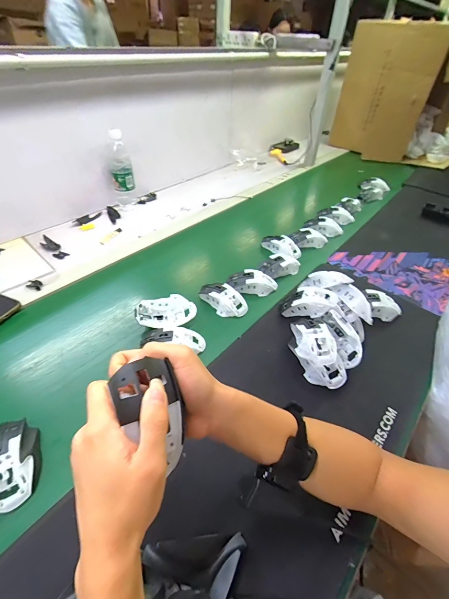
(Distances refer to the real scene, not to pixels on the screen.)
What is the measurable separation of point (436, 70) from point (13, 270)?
147.2 cm

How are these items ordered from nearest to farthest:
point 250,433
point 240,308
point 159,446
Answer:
point 159,446 → point 250,433 → point 240,308

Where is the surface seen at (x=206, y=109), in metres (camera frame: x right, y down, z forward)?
(-0.066, -0.698, 1.095)

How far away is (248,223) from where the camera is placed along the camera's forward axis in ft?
5.38

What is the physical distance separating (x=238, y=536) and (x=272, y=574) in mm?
52

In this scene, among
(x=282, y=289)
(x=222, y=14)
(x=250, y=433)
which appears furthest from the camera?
(x=222, y=14)

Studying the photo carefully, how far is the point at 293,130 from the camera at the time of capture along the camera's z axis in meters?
1.45

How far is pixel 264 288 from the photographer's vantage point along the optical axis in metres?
0.67

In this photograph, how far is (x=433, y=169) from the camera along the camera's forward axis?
4.965 ft

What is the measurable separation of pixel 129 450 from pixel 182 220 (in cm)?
79.1

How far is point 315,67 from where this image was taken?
3.573 feet

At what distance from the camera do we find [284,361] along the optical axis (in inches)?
21.05

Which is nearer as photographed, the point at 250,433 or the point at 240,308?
the point at 250,433

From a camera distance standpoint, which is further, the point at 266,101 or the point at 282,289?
the point at 266,101

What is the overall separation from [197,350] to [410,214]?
86.9cm

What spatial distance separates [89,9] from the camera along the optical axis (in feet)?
4.22

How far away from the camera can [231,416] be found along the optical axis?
290mm

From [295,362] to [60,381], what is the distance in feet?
1.35

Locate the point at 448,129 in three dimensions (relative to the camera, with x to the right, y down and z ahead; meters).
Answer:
(1.131, -0.857, 1.501)

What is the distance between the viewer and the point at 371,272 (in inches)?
29.30

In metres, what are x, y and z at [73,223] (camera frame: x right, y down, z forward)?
(-0.440, -0.219, 0.863)

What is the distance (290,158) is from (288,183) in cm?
36.0

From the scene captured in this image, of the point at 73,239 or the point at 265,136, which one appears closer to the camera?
the point at 73,239
